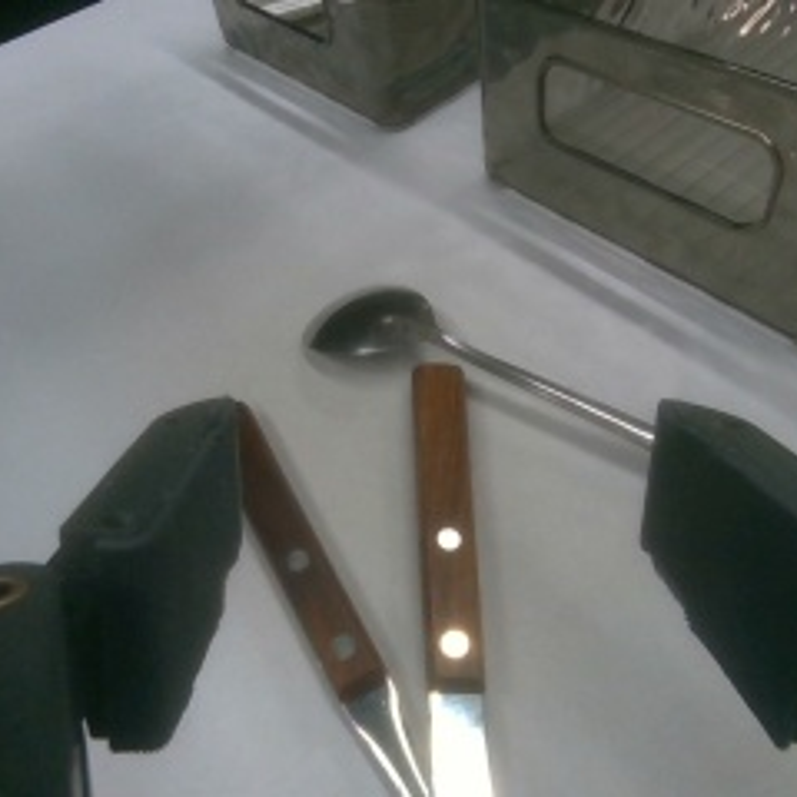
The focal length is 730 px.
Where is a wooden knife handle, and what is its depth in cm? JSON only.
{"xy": [440, 386], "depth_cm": 21.6}
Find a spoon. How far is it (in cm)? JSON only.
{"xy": [380, 323], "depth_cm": 23.8}
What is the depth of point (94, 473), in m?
0.229
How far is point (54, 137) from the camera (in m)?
0.366
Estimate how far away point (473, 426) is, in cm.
21.9
